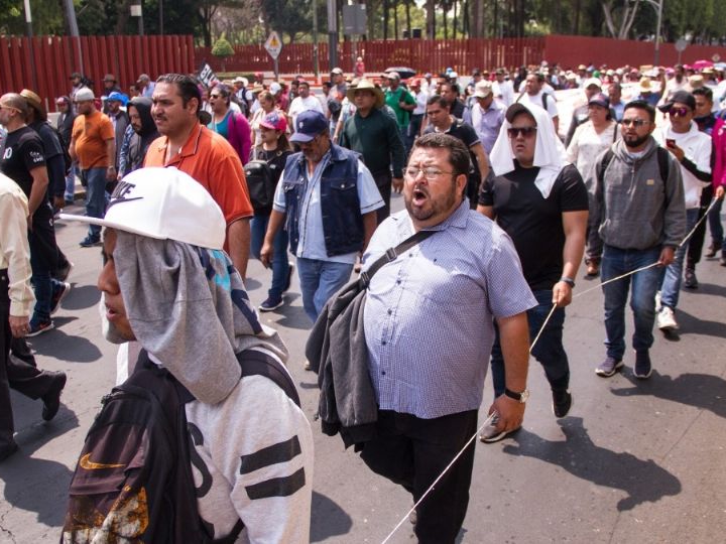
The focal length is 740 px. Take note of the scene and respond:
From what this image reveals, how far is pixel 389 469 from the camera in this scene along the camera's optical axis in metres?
3.22

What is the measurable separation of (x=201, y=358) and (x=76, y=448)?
3.45 meters

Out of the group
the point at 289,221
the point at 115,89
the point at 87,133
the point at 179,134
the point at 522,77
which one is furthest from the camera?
the point at 522,77

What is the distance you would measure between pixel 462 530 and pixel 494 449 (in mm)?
869

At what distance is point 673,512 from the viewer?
3978 millimetres

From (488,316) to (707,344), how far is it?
4.15m

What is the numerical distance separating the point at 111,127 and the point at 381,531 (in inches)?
290

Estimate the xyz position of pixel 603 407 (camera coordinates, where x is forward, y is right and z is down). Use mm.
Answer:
(5203, 1685, 950)

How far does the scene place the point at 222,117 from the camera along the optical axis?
8555 millimetres

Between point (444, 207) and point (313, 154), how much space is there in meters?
2.23

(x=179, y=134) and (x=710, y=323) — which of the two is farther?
(x=710, y=323)

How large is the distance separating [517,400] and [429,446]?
43 cm

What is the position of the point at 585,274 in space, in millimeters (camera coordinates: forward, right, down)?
(8266, 2475, 28)

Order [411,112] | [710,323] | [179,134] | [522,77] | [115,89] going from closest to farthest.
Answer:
[179,134], [710,323], [411,112], [115,89], [522,77]

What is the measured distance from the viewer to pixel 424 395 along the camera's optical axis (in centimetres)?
294

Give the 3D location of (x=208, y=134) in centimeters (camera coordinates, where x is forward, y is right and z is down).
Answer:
(432, -90, -80)

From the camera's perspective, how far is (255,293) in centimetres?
774

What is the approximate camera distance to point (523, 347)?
3057 mm

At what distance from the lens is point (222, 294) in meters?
1.80

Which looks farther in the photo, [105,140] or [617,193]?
[105,140]

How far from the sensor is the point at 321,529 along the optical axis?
12.5 ft

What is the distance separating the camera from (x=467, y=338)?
117 inches

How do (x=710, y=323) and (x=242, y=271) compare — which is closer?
(x=242, y=271)
